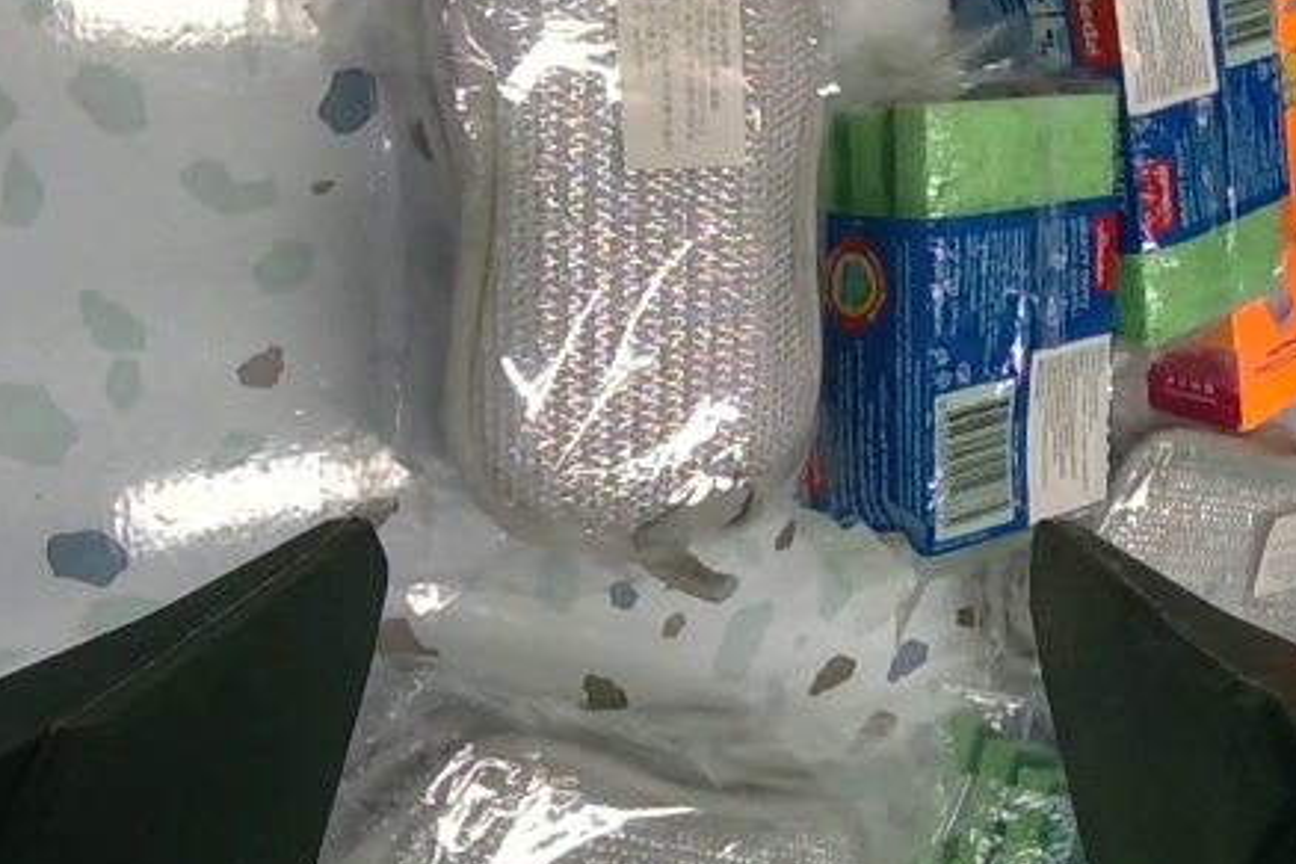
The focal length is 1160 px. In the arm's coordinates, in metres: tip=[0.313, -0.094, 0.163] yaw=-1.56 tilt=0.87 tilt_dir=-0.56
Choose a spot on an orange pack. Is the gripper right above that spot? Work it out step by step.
Orange pack: at (1288, 344)
Spot straight below the gripper: (374, 372)
Gap right in the image ≈ 0.301 m
Gap up in the image ≈ -0.008 m (as if seen from straight overhead; perspective puts the point's pixel above the landing spot)
Image right, in the arm's axes = (cos(yaw), sin(yaw)) = (cos(-1.56), sin(-1.56)) = (0.011, -1.000)
Image up, in the arm's axes = (-sin(yaw), cos(yaw)) = (1.000, 0.011)
Move = gap right · image right + gap up · image up = 0.301 · (0.011, -1.000) + (-0.008) · (1.000, 0.011) = (-0.005, -0.301) m
Goal = tip + move = (0.313, -0.094) + (-0.005, -0.301) = (0.308, -0.395) m
Distance to move = √((-0.005)² + (-0.301)²) = 0.301 m
Lined up (within 0.02 m)? 0.301 ≥ 0.02, so no
